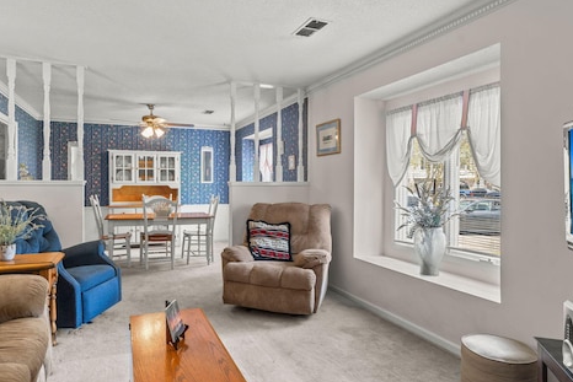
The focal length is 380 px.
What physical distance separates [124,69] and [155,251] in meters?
3.55

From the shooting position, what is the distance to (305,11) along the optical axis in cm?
284

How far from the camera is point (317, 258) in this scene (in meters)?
3.51

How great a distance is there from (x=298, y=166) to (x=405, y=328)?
102 inches

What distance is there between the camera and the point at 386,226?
4221 millimetres

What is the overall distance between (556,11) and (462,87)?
1049 mm

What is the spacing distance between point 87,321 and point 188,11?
266 cm

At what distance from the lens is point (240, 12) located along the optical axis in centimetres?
286

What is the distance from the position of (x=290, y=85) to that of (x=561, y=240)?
3.56 metres

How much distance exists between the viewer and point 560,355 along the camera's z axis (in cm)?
172

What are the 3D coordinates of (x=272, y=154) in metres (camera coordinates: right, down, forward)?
(-0.27, -0.67, 6.89)

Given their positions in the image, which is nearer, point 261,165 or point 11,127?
point 11,127

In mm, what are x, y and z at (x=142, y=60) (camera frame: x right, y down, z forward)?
(-1543, -1389, 3976)

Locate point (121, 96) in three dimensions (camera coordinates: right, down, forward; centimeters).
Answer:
(-251, -143, 564)

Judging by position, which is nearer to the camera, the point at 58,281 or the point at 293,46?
the point at 58,281

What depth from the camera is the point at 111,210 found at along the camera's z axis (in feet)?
24.1

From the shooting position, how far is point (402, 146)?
3.91 m

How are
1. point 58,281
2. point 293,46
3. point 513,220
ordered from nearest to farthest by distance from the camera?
point 513,220 < point 58,281 < point 293,46

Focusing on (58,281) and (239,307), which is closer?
(58,281)

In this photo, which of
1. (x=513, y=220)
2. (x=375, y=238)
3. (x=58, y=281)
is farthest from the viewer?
(x=375, y=238)

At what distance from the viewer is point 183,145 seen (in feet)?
27.2

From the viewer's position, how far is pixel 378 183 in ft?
13.9

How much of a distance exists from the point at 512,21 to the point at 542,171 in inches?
39.2
